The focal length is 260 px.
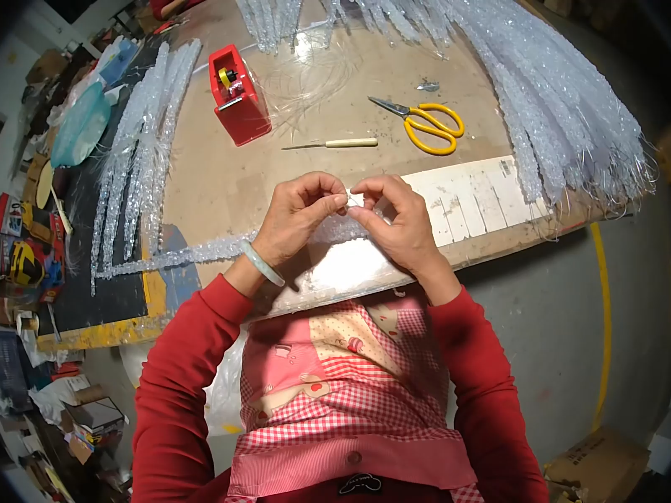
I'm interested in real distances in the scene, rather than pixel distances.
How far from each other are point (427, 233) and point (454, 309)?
0.103 metres

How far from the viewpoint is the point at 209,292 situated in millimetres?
263

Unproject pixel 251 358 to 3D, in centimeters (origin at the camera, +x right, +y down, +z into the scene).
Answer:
(-16.3, 20.8, 45.5)

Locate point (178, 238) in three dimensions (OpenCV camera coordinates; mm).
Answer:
(-273, -23, 392)

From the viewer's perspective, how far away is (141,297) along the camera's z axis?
0.379 meters

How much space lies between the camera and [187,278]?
38.0cm

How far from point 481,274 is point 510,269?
17.3 centimetres

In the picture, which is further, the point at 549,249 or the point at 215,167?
the point at 549,249

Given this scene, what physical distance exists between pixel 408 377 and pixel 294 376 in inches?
7.84

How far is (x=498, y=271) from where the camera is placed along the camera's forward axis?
36.30 inches

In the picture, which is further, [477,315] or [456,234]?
[456,234]

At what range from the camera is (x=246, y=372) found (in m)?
0.460

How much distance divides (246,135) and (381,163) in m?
0.226

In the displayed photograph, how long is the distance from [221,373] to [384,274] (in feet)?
1.714

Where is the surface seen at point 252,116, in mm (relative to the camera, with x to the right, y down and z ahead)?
(-129, -213, 351)

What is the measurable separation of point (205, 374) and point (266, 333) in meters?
0.198

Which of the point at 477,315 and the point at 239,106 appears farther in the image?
the point at 239,106

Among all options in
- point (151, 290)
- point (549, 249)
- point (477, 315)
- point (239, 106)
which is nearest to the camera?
point (477, 315)

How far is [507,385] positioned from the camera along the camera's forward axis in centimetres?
25.3

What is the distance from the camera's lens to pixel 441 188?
0.350 metres

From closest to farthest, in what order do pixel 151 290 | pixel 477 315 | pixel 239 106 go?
pixel 477 315 → pixel 239 106 → pixel 151 290

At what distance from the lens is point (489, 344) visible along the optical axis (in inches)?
10.81

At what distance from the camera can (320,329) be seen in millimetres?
481
